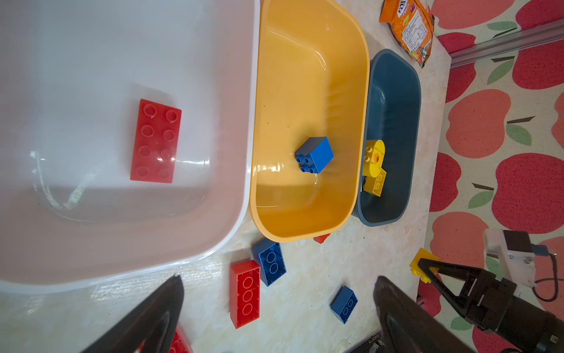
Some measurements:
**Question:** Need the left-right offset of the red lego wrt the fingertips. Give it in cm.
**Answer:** left: 10.4

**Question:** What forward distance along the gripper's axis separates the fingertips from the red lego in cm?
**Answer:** 10.5

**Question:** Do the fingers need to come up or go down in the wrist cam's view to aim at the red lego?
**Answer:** up

